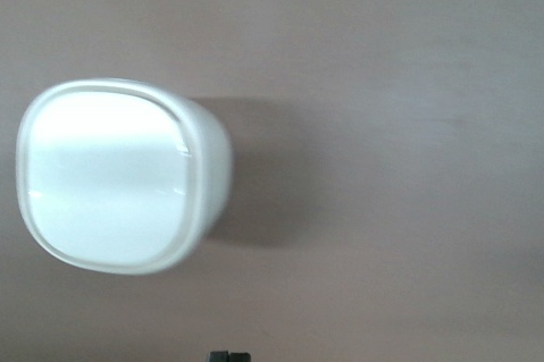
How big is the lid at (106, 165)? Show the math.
Real size ≈ 12.4 cm
Edges: (106, 81), (106, 270)
Size in pixels = 270 − 81 = 189 px
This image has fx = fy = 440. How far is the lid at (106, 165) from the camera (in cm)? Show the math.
Depth = focal length × real size ÷ size in pixels = 440 × 12.4 ÷ 189 = 28.9 cm
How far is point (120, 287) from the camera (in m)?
0.447
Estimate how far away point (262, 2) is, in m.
0.381
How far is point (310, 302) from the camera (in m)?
0.425
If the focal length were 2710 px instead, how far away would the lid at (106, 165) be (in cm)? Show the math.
Depth = focal length × real size ÷ size in pixels = 2710 × 12.4 ÷ 189 = 177.8 cm
